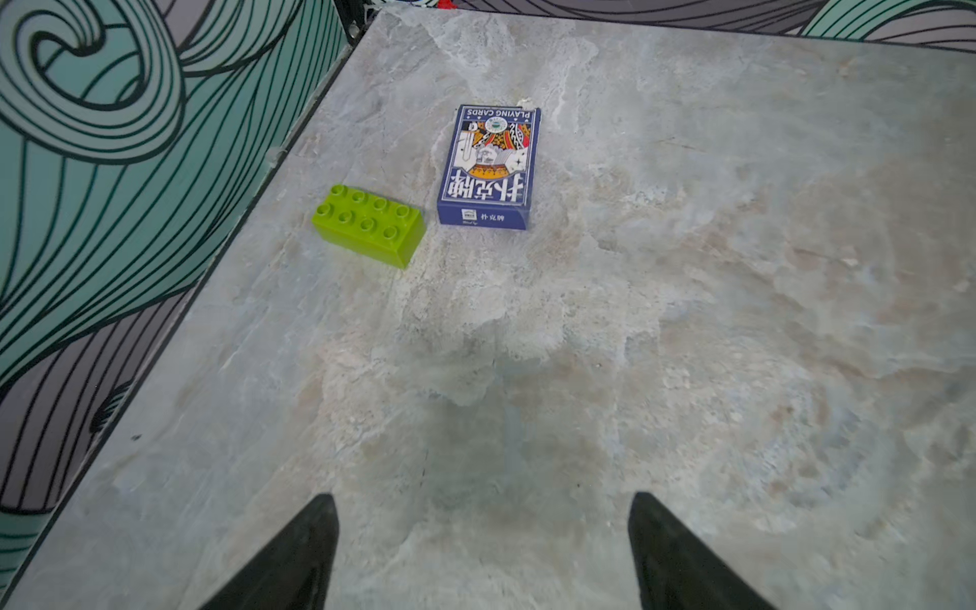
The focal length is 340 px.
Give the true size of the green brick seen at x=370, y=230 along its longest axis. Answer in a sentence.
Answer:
The true length of the green brick seen at x=370, y=230, not its pixel size, is 72 millimeters.
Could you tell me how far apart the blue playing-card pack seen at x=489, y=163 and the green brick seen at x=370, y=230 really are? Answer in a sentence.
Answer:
A straight line from the blue playing-card pack seen at x=489, y=163 to the green brick seen at x=370, y=230 would be 91 millimeters long.
